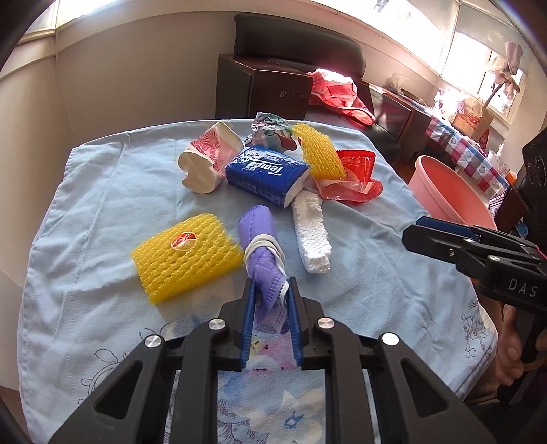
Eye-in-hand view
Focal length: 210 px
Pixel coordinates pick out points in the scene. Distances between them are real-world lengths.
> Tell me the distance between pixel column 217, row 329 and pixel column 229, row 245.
The direct distance between pixel column 217, row 329 and pixel column 229, row 245 works out to 3.4 inches.
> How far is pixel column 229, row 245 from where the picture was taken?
Pixel column 229, row 245 lies at roughly 6.1 inches from the camera.
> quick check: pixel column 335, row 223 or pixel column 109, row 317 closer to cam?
Of pixel column 335, row 223 and pixel column 109, row 317, the lower depth value goes to pixel column 109, row 317.
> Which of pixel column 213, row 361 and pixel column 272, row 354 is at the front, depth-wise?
Between pixel column 213, row 361 and pixel column 272, row 354, the lens is nearest to pixel column 213, row 361.
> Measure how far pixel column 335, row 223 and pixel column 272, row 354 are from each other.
Measured point to point, pixel column 335, row 223 and pixel column 272, row 354 are 5.7 inches apart.
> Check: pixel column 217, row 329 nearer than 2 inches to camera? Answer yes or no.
no
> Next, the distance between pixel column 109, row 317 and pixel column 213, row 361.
Going straight from pixel column 109, row 317 to pixel column 213, row 361 covers 4.7 inches.
